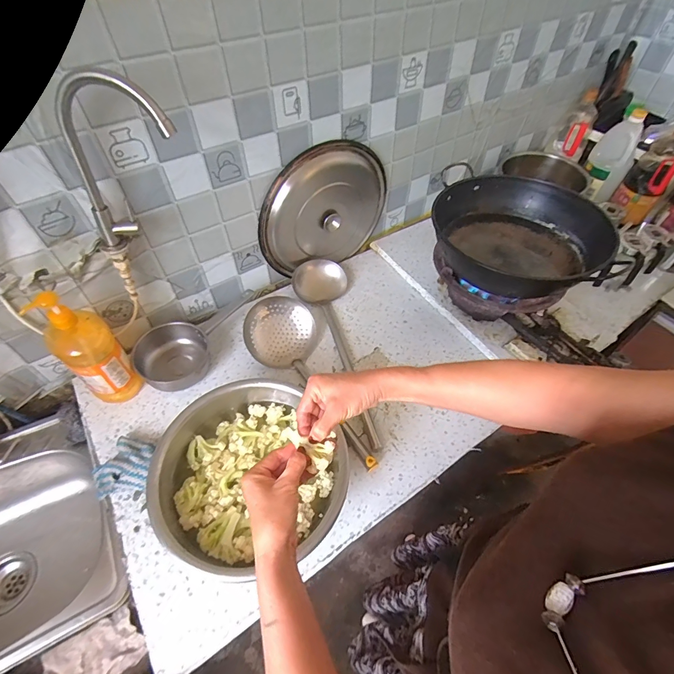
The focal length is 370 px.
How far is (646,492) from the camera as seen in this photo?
0.231 meters

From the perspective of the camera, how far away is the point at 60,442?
0.751 meters

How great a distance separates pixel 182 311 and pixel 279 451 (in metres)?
0.537

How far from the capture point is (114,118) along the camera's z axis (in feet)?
1.863

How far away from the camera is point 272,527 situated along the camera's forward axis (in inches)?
15.45

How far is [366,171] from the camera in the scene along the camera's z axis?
2.918 feet

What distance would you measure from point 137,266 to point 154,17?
0.405 m

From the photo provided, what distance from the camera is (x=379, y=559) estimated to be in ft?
4.106

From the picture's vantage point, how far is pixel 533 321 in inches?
34.06

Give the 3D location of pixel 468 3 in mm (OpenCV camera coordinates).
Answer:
(268, -680, 755)

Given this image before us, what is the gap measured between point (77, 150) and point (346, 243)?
670mm

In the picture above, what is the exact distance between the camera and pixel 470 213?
2.939 ft

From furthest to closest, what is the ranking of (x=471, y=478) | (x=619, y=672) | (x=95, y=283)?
(x=471, y=478)
(x=95, y=283)
(x=619, y=672)

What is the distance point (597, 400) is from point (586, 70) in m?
1.182

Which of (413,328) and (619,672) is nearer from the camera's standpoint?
(619,672)

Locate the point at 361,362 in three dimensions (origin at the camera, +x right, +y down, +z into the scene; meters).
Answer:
(0.058, 0.059, 0.858)

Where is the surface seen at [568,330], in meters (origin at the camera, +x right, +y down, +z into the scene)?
(0.532, -0.014, 0.850)

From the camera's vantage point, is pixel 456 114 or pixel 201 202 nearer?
pixel 201 202

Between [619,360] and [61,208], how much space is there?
40.92 inches

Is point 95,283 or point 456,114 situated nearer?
point 95,283

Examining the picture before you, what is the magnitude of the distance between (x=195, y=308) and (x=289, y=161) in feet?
1.303

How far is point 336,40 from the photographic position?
688 mm

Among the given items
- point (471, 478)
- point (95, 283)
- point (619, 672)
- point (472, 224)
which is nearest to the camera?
point (619, 672)
